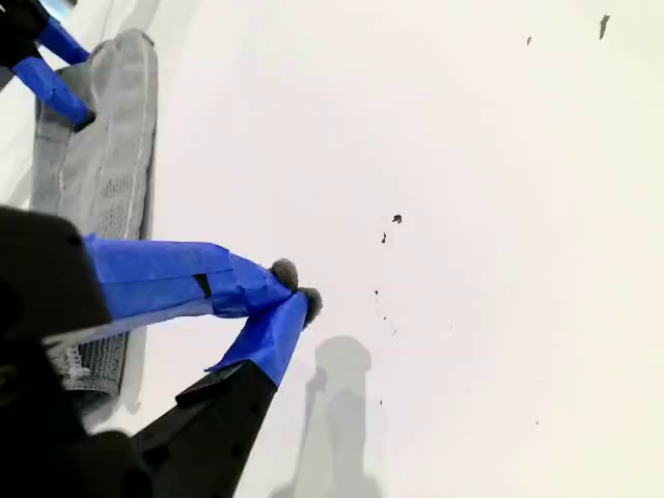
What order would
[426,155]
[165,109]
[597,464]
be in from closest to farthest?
[597,464], [426,155], [165,109]

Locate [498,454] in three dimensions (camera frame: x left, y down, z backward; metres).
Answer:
(-0.043, 0.055, -0.126)

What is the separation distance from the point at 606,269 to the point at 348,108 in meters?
0.122

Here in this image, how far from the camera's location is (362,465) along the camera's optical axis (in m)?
0.145

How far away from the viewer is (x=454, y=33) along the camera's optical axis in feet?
0.594

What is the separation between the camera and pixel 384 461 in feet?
0.465

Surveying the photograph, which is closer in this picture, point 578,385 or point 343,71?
point 578,385

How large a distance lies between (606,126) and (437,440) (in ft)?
0.341

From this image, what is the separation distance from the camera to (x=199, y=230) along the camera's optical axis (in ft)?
0.758

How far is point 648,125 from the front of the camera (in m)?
0.131

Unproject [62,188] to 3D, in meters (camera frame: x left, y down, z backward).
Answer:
(0.196, -0.043, -0.339)

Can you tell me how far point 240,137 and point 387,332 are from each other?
13.6cm

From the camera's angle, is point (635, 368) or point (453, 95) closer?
point (635, 368)

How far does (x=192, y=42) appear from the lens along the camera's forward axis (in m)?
0.305

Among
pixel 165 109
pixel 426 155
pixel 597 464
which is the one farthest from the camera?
pixel 165 109

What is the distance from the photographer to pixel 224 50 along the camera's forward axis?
27.9 cm

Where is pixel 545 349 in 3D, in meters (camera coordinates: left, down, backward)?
(-0.057, 0.027, -0.128)

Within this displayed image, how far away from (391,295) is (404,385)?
0.099ft

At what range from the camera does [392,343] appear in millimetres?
154

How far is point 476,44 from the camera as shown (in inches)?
6.85

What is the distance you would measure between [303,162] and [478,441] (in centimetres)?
13.2

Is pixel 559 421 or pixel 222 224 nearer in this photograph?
pixel 559 421

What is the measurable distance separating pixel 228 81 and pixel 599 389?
0.762ft
